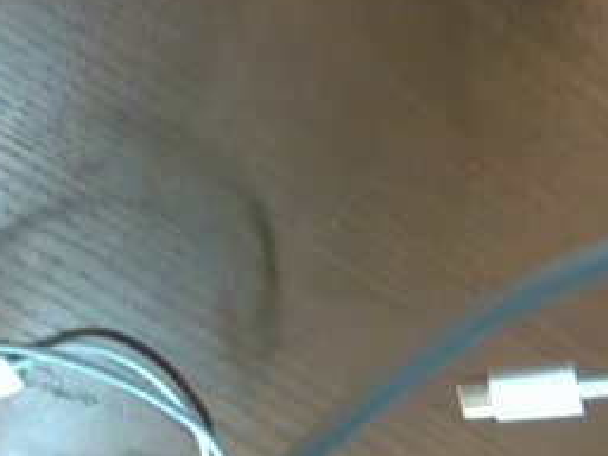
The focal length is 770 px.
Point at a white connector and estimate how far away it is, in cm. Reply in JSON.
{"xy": [523, 395], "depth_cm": 27.5}
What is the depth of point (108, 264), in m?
0.244
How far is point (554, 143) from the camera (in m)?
0.234
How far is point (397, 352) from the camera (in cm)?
26.7
